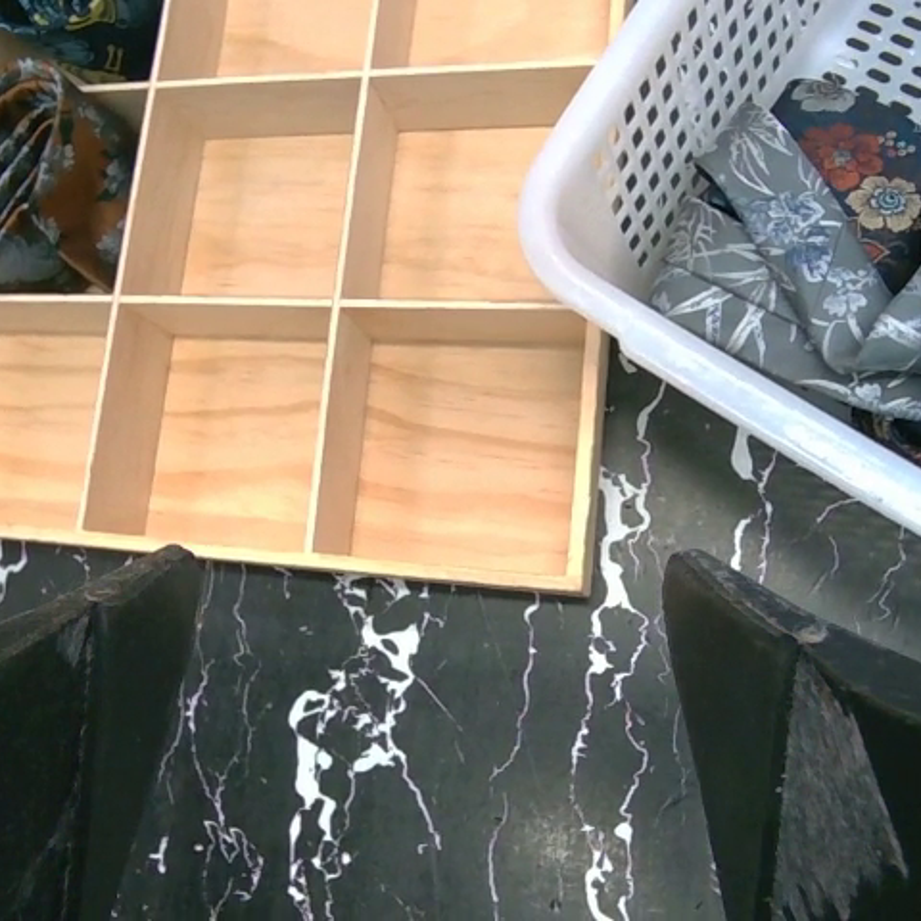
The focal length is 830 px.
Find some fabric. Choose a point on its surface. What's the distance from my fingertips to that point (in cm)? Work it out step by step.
Where the fingertips would meet: pixel (425, 567), depth ≈ 14.9 cm
Fabric: pixel (18, 200), depth ≈ 39.5 cm
Forward = object depth - fingertip depth = 39.5 - 14.9 = 24.6 cm
Right of the fingertips ≈ -20.8 cm
Down from the fingertips ≈ -14.6 cm
Straight-line distance = √(forward² + right² + down²) = √(24.6² + (-20.8)² + (-14.6)²) = 35.4 cm
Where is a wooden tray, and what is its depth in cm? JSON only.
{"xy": [340, 296], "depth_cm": 36.0}
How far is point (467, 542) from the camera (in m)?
0.374
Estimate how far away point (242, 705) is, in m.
0.390
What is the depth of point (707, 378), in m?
0.261
